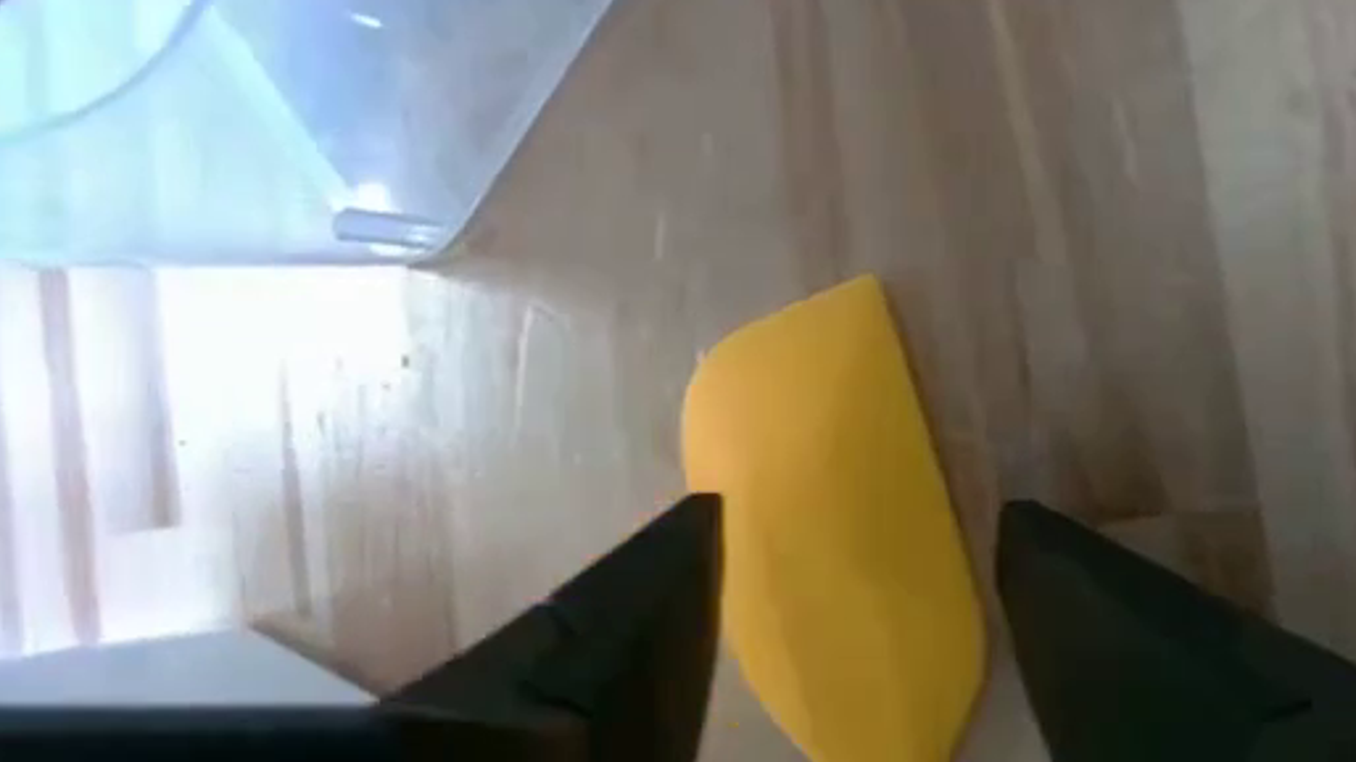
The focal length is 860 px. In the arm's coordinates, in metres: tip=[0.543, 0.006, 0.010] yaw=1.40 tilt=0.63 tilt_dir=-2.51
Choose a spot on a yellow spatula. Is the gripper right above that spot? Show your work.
Yellow spatula: pixel (834, 555)
Going straight down, the gripper lands at: (866, 552)
Gap right in the image ≈ 0.001 m
Gap up in the image ≈ 0.000 m
Image right, in the arm's axes = (cos(yaw), sin(yaw)) = (cos(1.40), sin(1.40)) = (0.170, 0.985)
Image up, in the arm's axes = (-sin(yaw), cos(yaw)) = (-0.985, 0.170)
Move = gap right × image right + gap up × image up = 0.001 × (0.170, 0.985) + 0.000 × (-0.985, 0.170) = (0.000, 0.001) m
Goal = tip + move = (0.543, 0.006) + (0.000, 0.001) = (0.543, 0.007) m
Distance to move = √(0.000² + 0.001²) = 0.001 m
Lined up (within 0.02 m)? 0.001 < 0.02, so yes
